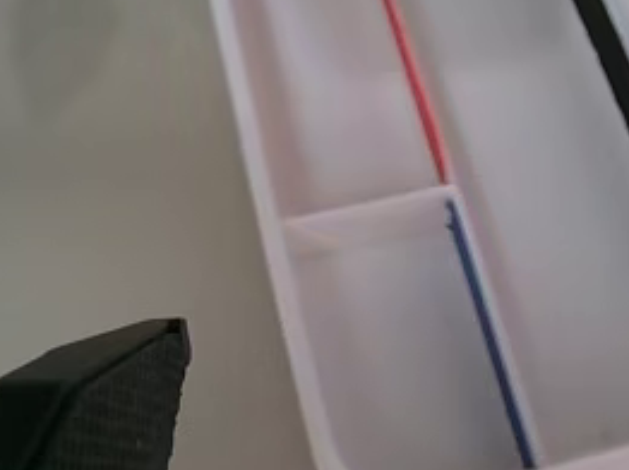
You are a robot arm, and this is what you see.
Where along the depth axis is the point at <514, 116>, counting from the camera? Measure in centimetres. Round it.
I'd say 20 cm.
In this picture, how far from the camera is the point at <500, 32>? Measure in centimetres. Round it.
I'd estimate 21 cm.
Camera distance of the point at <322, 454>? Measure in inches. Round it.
Around 6 in.
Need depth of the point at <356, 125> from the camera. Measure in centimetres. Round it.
It's 20 cm away.
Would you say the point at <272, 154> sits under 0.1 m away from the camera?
No
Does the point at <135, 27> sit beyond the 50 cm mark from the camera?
No
